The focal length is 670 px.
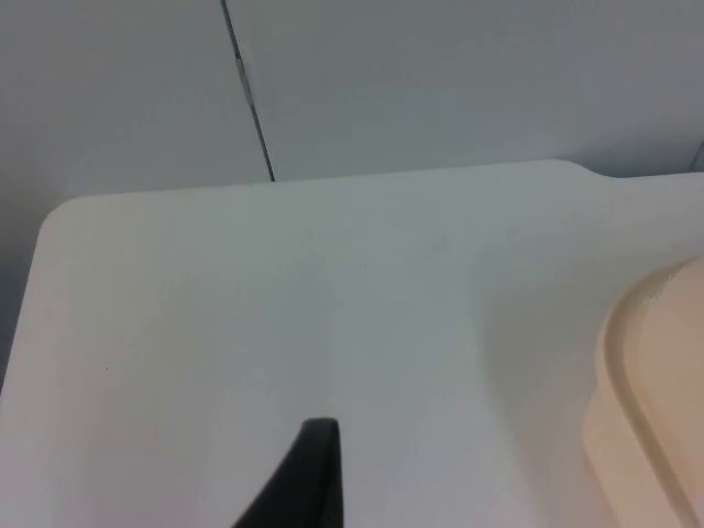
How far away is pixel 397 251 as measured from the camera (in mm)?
583

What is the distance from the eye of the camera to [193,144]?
58.4cm

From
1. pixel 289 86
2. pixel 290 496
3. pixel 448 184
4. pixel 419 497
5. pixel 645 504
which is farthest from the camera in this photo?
pixel 448 184

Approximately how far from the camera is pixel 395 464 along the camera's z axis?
0.48 meters

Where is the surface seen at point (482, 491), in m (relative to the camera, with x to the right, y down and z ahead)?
(0.087, 0.149, 0.470)

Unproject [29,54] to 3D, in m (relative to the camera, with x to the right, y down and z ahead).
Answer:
(-0.238, -0.161, 0.495)

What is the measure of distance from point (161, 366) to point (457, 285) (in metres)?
0.25

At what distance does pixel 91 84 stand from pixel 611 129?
1.426 ft

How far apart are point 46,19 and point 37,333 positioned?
24.9cm

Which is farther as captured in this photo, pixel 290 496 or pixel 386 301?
pixel 386 301

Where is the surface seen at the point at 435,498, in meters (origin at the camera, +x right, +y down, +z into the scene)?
(0.054, 0.154, 0.468)

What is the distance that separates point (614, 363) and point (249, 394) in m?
0.27

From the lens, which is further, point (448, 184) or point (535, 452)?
point (448, 184)

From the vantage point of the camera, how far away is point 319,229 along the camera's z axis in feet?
1.98

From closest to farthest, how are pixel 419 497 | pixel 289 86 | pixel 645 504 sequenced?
pixel 645 504
pixel 419 497
pixel 289 86

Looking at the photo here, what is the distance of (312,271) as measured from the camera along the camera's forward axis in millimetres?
578

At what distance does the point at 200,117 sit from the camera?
1.829 ft

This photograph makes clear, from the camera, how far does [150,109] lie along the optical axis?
547 millimetres

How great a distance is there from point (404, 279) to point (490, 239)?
0.09m

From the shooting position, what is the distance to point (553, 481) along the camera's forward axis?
1.542ft

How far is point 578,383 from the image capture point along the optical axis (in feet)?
1.66

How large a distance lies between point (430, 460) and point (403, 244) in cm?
19.0
